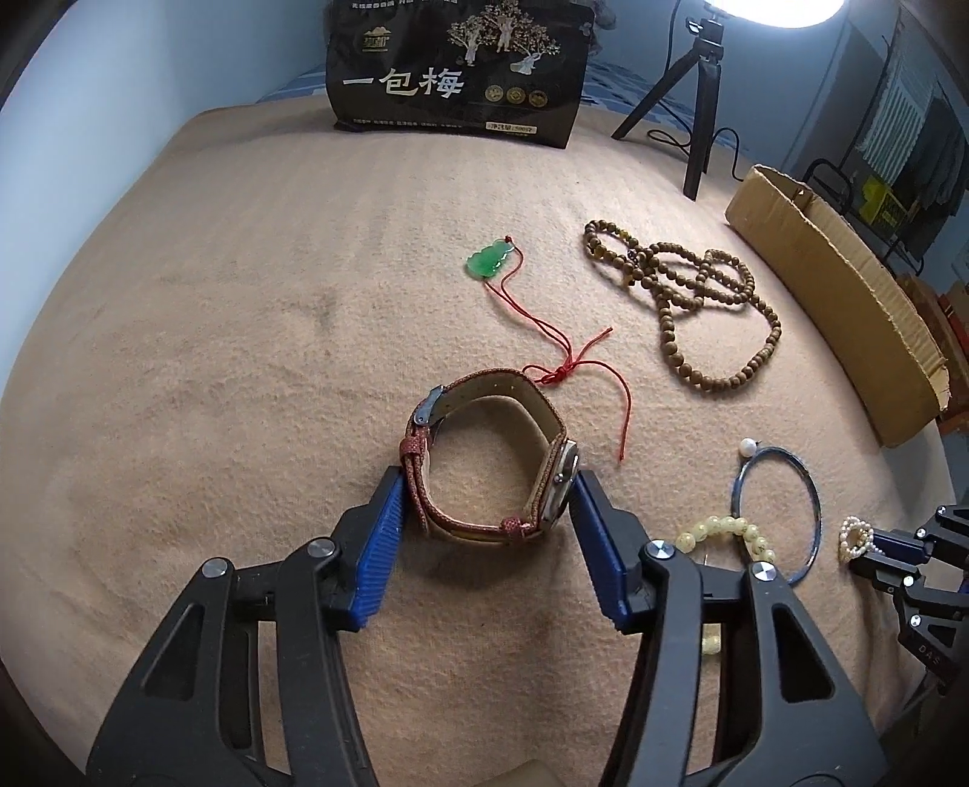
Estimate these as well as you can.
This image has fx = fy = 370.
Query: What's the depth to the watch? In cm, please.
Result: The camera is 10.5 cm from the watch.
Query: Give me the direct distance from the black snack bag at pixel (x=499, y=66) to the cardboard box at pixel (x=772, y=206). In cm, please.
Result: The distance is about 25.7 cm.
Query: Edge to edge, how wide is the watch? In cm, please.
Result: I'd estimate 5.2 cm.
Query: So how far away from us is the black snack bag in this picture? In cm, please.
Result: Maybe 24.0 cm.
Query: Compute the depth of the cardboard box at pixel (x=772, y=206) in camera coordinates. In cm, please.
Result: 20.7 cm.
